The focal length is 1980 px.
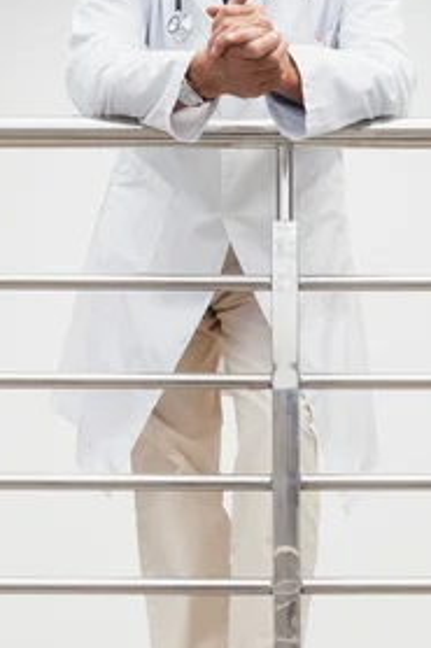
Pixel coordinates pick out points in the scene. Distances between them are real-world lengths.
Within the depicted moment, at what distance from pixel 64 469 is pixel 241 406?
79.3 inches

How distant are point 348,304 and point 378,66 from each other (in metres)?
0.31

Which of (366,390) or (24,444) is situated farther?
(24,444)

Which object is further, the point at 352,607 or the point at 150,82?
the point at 352,607

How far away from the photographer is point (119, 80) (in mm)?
2294

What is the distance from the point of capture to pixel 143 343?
2458mm

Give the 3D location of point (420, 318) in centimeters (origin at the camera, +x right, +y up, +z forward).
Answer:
(46, 1, 445)

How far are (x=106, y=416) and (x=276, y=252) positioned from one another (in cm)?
33

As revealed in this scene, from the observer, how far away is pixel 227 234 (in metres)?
2.49

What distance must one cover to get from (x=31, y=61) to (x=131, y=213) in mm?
2157

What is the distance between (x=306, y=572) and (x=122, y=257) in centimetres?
46

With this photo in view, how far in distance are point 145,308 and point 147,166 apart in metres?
0.19

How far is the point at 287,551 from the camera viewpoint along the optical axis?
2.22m

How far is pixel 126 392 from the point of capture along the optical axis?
2.45 meters

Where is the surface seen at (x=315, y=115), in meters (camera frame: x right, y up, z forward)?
(0.11, 0.24, 2.25)

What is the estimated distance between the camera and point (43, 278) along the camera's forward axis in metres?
2.24

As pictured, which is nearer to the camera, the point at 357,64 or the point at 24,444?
the point at 357,64

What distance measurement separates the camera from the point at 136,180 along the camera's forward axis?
98.7 inches

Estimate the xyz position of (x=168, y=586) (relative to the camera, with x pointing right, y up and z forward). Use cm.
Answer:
(-5, -29, 219)

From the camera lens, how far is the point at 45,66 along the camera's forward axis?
458 centimetres

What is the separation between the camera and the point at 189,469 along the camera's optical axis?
8.29 ft
